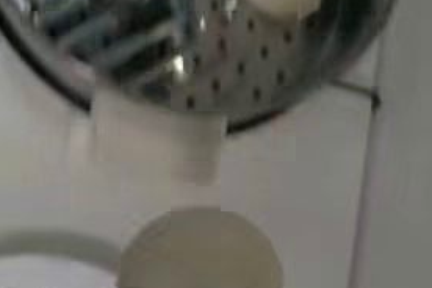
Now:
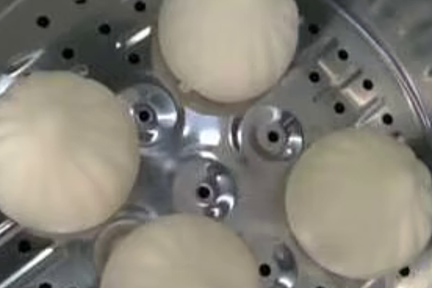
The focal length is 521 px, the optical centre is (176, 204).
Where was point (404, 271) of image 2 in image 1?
[305, 20]
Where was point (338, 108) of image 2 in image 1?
out of view
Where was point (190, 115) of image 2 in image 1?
out of view
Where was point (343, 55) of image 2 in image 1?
out of view
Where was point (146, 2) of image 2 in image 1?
out of view
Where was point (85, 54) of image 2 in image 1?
out of view
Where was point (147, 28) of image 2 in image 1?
out of view
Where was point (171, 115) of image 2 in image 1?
out of view
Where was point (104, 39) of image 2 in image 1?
out of view
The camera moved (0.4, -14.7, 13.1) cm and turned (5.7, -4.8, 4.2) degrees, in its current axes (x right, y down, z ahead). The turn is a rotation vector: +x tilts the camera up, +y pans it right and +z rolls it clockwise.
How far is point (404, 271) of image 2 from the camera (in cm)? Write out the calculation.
Match in image 1: (305, 20)
Lens distortion: small
Corrected for the turn = (305, 20) rotated by (-5.7, 4.8, -4.2) degrees = (336, 63)
Shift in y = 63 - 271 = -208 px
Pixels from centre = 63 - 204 = -141 px
Depth = (focal length × move down - pixels from centre × move ahead) / shift = (521 × (-14.7) - (-141) × 13.1) / (-208) = (-7658.7 - (-1847.1)) / (-208) = -5811.6 / (-208) = 27.9 cm
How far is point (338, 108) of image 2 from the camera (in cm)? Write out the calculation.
Match in image 1: out of view, so can't triangulate
Depth ≈ 29.5 cm
